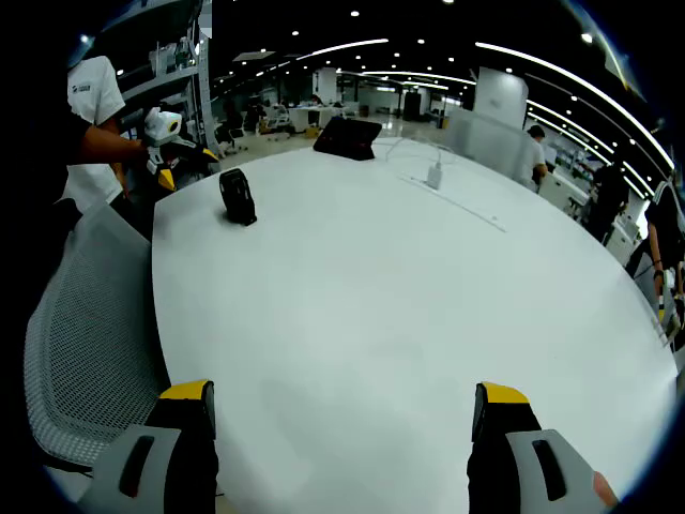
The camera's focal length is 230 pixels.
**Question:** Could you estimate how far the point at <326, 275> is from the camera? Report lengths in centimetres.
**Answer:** roughly 27.2 centimetres

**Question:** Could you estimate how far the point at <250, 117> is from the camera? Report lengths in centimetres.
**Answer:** roughly 373.1 centimetres

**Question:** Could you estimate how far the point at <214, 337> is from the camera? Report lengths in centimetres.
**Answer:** roughly 20.5 centimetres

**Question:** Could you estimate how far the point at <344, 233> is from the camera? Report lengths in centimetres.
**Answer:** roughly 33.3 centimetres

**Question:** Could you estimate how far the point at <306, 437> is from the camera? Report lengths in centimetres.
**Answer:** roughly 14.6 centimetres

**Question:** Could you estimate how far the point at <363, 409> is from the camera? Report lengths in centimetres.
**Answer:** roughly 16.5 centimetres

